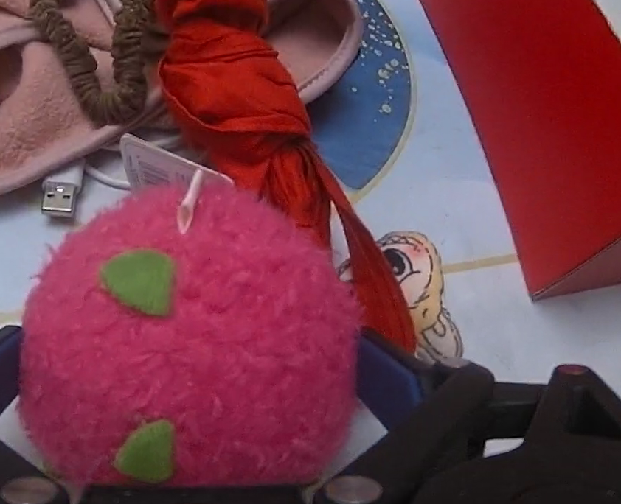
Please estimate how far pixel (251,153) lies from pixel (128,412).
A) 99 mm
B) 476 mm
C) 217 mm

A)

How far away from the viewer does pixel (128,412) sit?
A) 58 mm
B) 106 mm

B)

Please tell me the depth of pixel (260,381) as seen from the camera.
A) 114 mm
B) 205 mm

A)

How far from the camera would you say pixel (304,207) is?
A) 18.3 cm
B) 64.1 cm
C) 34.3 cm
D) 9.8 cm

A)

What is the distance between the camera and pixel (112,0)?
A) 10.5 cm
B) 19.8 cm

B)

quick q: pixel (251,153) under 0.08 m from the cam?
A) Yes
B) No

B)

